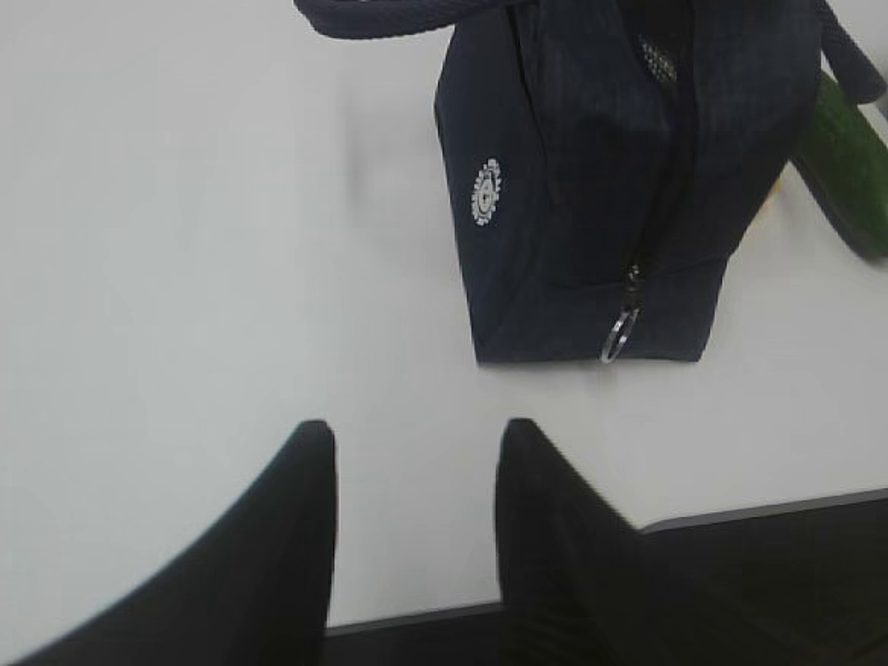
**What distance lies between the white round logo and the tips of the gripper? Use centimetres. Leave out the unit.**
28.1

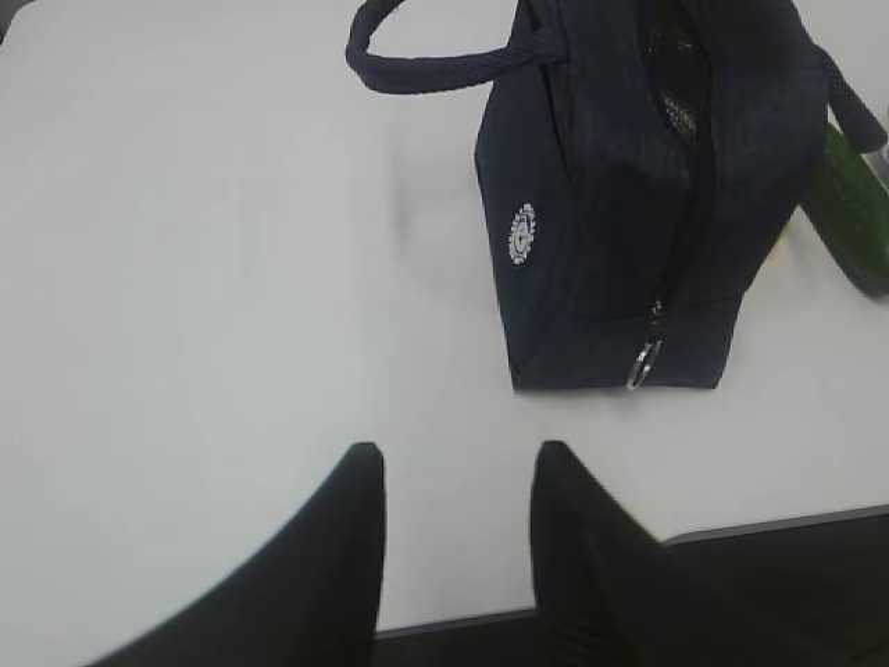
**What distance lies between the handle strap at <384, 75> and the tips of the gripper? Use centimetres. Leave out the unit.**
26.0

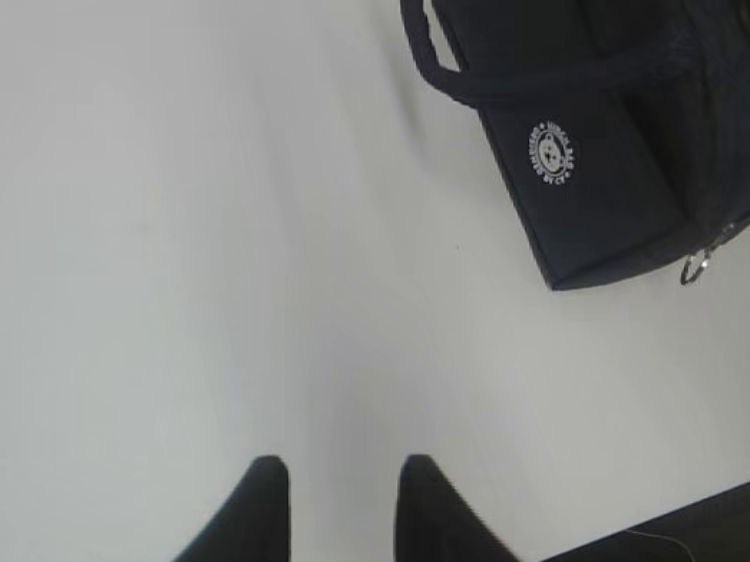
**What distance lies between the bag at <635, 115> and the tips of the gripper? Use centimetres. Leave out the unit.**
26.3

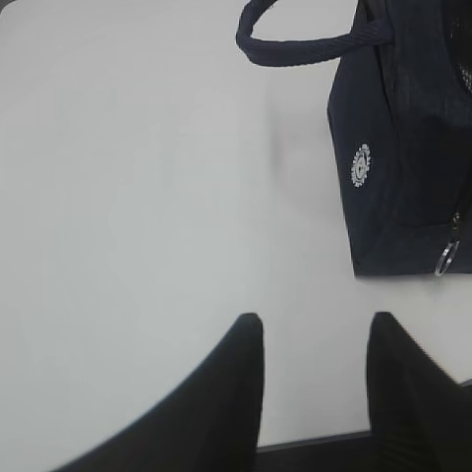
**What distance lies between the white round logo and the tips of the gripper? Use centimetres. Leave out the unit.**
28.4

